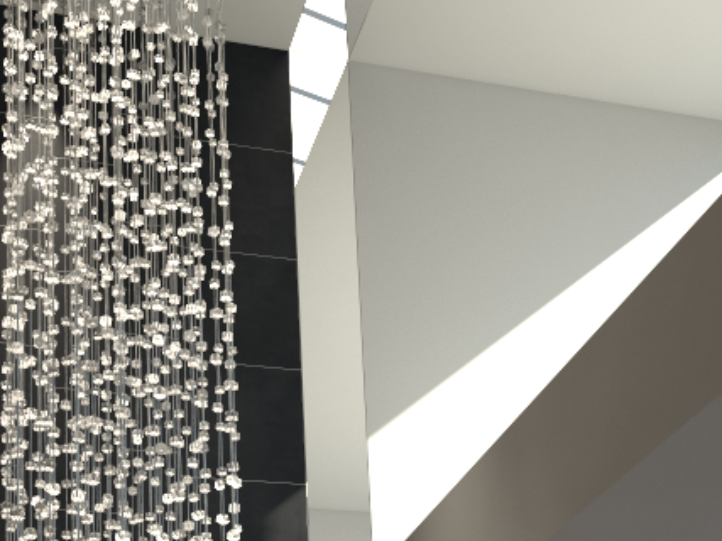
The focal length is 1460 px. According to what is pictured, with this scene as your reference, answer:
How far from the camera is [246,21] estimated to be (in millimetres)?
7538

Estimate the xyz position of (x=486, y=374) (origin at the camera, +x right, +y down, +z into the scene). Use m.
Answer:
(0.60, 0.48, 7.19)

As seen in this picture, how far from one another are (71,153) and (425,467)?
2326 mm

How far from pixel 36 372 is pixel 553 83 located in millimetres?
3359

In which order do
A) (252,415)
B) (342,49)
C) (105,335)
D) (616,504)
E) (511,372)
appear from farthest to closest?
(342,49) > (511,372) > (252,415) > (105,335) > (616,504)

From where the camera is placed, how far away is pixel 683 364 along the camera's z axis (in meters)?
3.94

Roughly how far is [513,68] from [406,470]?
222 centimetres

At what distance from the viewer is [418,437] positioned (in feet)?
22.7

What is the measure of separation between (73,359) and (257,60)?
298 centimetres

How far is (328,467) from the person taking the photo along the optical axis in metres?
6.72

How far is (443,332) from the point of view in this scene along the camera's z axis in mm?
7233

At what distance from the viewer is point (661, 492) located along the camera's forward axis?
4.34m

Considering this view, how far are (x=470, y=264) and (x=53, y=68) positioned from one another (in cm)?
266

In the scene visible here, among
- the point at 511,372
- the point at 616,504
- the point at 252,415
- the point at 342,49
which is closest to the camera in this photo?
the point at 616,504

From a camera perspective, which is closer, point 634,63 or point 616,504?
point 616,504

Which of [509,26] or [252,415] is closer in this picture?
[252,415]

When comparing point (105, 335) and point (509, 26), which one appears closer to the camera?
point (105, 335)

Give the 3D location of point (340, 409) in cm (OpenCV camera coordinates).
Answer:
(-10, 63, 688)

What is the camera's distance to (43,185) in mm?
5946

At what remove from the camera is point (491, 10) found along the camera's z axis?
7533mm

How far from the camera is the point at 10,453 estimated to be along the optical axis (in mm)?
4974

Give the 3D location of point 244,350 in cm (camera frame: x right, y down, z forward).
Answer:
(-53, 36, 688)

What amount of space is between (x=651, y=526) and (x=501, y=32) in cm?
360
